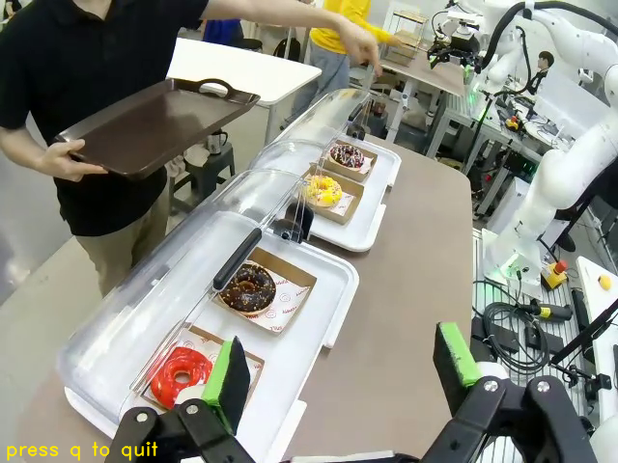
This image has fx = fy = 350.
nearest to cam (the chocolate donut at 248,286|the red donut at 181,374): The red donut
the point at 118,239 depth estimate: 0.8 m
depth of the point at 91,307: 1.3 m
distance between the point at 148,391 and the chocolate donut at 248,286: 0.2 m
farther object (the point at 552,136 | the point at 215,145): The point at 552,136
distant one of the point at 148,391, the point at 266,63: The point at 266,63
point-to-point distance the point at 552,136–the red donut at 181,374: 2.8 m
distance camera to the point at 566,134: 2.1 m
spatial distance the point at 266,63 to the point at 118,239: 1.1 m
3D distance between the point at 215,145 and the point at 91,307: 1.0 m
